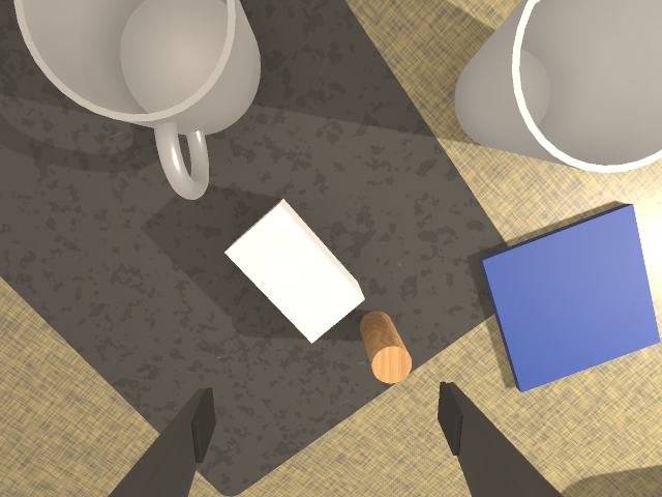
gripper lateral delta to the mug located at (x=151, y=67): 0.10 meters to the left
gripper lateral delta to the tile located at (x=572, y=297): 0.18 meters to the right
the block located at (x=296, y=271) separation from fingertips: 0.11 meters
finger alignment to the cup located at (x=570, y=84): 0.15 meters to the right, then 0.12 meters up
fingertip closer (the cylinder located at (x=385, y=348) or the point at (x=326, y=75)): the cylinder located at (x=385, y=348)
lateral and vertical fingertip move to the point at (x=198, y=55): 0.07 meters to the left, then 0.14 meters up
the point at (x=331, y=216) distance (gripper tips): 0.15 meters
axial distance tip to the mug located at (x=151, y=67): 0.14 meters
